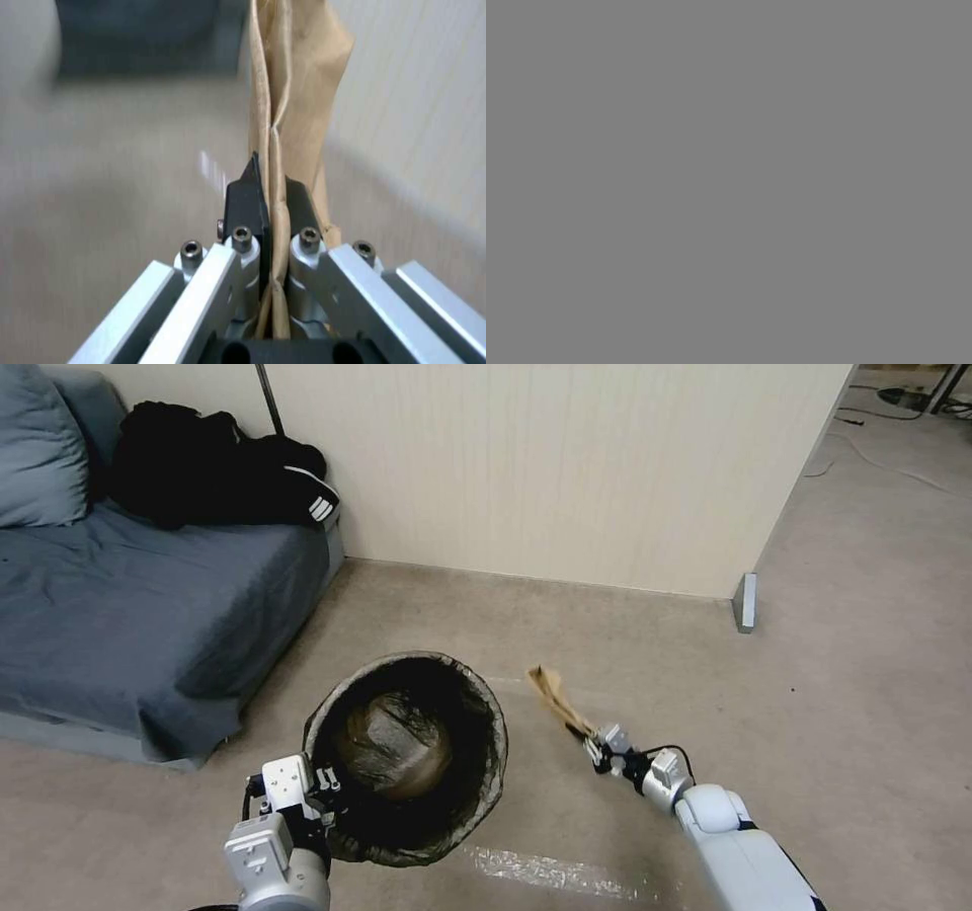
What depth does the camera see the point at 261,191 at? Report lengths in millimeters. Close to 111 mm.
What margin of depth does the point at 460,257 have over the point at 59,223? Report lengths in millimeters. It's 135 mm farther away.
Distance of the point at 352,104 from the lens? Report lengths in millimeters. About 671 mm.
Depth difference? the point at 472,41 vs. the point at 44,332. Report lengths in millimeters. It's 231 mm farther away.
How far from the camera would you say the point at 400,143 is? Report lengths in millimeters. Around 595 mm.
